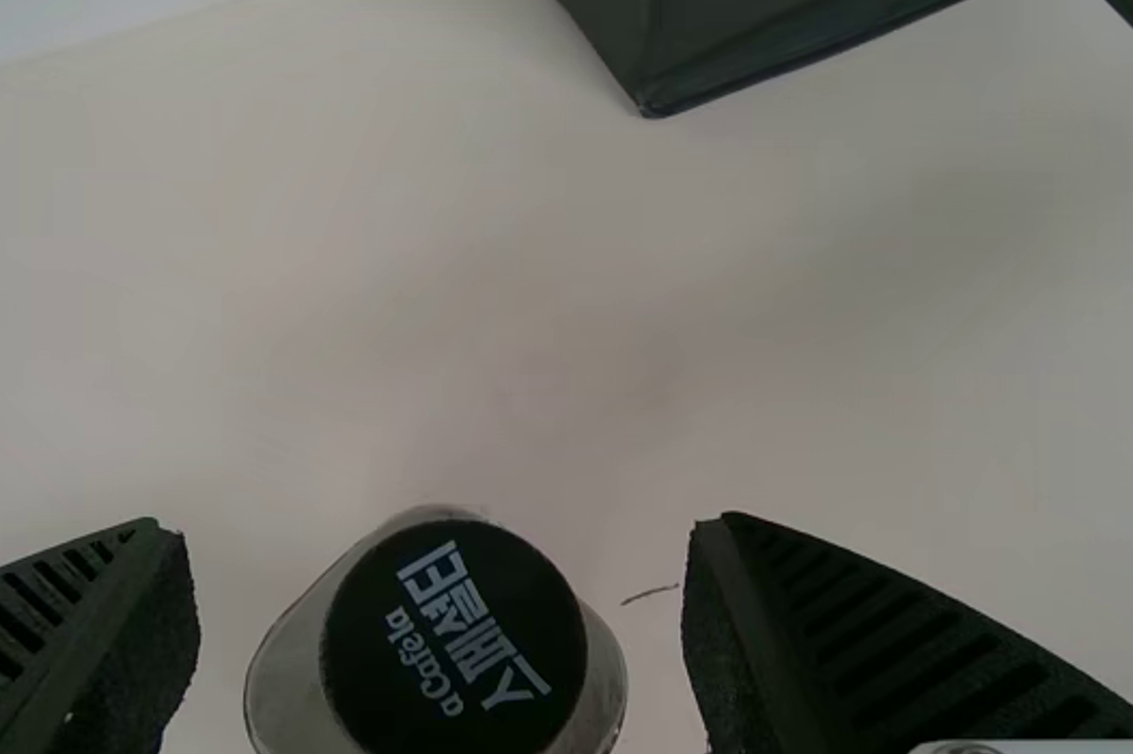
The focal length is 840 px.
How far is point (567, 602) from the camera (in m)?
0.125
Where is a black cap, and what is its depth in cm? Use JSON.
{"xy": [451, 649], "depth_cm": 12.0}
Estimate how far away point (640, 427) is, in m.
0.321
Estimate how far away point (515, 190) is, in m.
0.354
